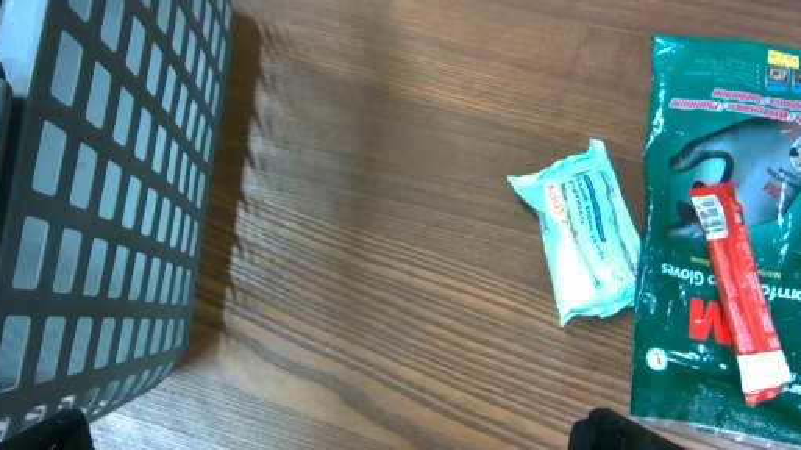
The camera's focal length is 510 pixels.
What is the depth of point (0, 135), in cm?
16.1
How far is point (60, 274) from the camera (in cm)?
20.5
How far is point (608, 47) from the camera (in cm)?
41.5
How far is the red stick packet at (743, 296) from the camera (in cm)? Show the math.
Real size ~ 15.2 cm
Opposite edges: (714, 186), (771, 398)
Apparent size = sqrt((771 - 714)**2 + (398 - 186)**2) = 220 px
Depth = focal length * real size / apparent size = 510 * 15.2 / 220 = 35.2 cm
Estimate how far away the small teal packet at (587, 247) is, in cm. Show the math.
Real size ~ 11.5 cm
Opposite edges: (557, 162), (612, 313)
Apparent size = sqrt((612 - 557)**2 + (313 - 162)**2) = 161 px
Depth = focal length * real size / apparent size = 510 * 11.5 / 161 = 36.4 cm
